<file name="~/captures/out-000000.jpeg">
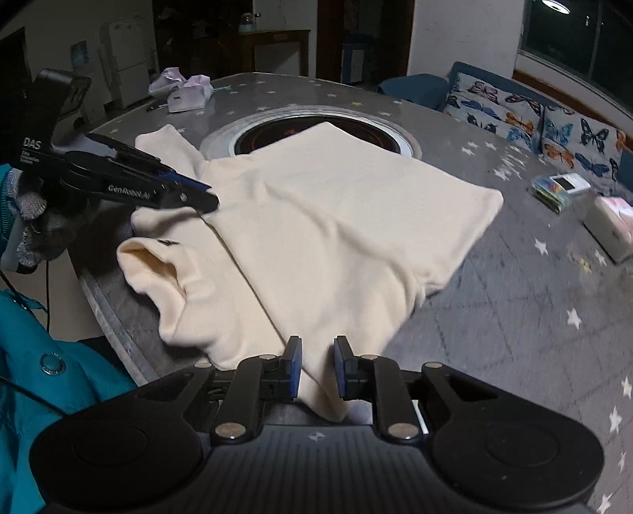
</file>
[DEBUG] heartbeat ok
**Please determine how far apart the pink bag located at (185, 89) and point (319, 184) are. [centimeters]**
43.6 cm

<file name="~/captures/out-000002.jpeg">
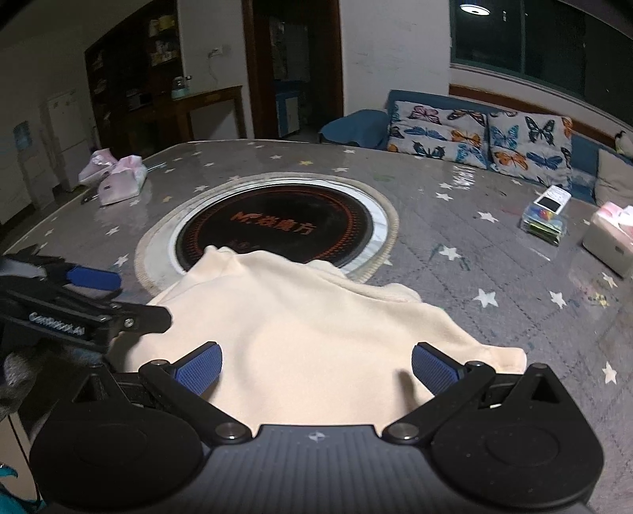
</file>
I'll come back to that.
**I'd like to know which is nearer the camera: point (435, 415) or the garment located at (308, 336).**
point (435, 415)

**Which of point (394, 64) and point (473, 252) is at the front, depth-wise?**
point (473, 252)

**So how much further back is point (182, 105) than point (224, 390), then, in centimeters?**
160.4 cm

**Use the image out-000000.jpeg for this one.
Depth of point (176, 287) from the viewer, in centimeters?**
20.0 cm

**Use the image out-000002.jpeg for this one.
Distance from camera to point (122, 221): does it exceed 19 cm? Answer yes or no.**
yes

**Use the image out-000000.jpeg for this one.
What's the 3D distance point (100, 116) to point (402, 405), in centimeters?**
475.0 cm

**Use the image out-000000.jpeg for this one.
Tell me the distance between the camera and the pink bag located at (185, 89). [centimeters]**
47.6 cm

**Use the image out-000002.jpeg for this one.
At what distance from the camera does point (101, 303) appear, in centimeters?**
13.7 cm

